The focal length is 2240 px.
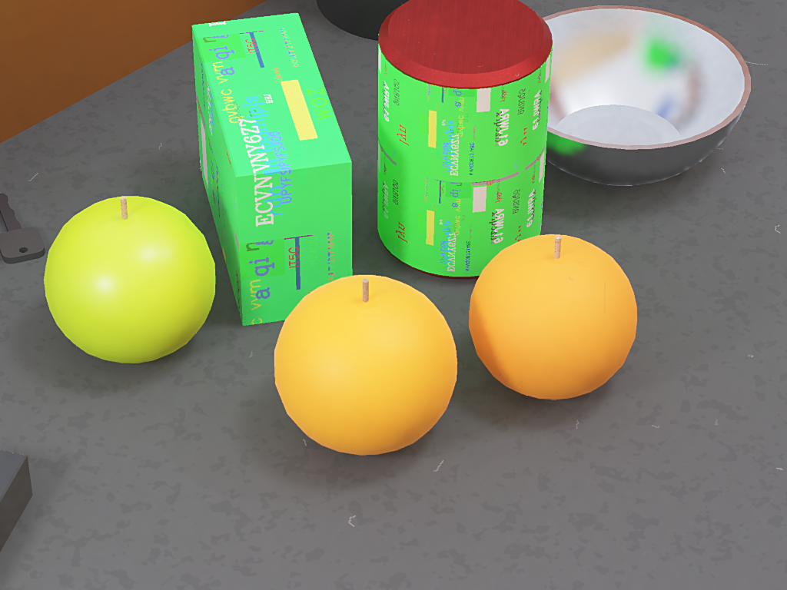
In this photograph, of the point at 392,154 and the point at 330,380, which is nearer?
the point at 330,380

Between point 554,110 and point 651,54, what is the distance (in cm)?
5.6

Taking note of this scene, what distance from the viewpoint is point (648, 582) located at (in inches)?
33.68

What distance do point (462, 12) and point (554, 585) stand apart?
25.6cm

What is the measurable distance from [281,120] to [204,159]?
0.311 feet

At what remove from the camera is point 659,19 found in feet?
3.549

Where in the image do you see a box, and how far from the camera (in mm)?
(271, 163), 922 mm

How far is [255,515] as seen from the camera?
0.881 m

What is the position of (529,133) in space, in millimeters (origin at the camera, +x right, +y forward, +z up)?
(58, 953, 69)

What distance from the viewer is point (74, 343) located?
93.8 centimetres

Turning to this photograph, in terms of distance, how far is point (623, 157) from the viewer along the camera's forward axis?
1000 millimetres

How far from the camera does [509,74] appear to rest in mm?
927

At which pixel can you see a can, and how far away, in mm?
(461, 131), 937 mm

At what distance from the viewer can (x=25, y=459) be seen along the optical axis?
0.873 m

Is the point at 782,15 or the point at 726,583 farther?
the point at 782,15

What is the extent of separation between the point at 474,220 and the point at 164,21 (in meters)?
0.235

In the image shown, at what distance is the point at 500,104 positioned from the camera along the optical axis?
93.2 centimetres

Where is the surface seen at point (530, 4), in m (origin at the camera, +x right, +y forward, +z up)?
(0.071, 1.167, 0.151)

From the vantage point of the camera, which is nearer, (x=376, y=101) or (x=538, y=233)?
(x=538, y=233)
